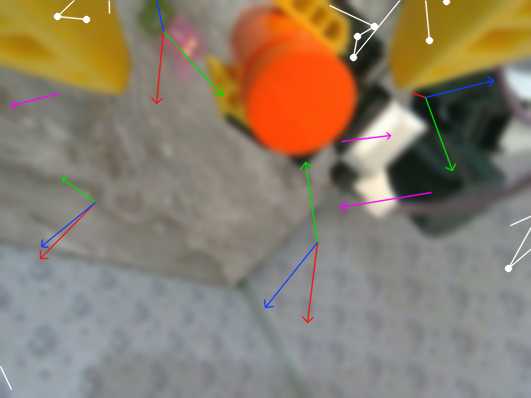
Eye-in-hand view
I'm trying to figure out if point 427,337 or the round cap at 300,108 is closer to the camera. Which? The round cap at 300,108.
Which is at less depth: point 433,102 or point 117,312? Point 433,102.
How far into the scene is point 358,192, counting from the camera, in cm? 19.4 cm.
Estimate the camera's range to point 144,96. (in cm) 46.2 cm.
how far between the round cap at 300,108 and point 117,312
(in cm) 56.2 cm.
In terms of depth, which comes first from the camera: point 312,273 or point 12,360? Point 12,360.
